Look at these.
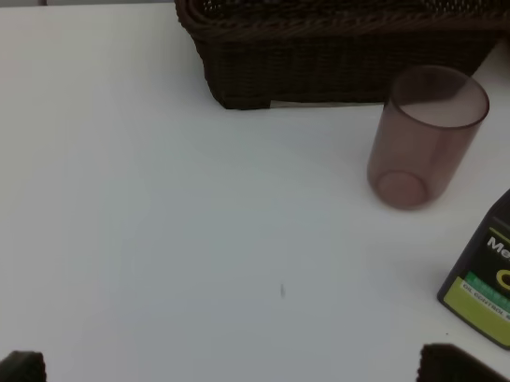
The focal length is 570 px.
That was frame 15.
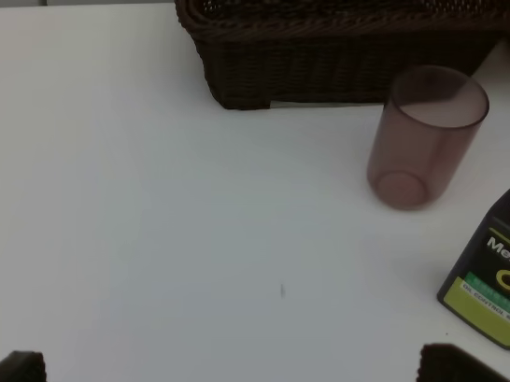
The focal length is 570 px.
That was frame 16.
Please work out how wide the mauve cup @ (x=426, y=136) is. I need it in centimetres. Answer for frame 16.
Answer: About 6.7 cm.
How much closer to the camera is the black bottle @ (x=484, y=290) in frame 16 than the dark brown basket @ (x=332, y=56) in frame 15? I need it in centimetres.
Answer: 12.8 cm.
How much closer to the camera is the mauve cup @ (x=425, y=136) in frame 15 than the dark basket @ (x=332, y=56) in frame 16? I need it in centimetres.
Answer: 9.4 cm.
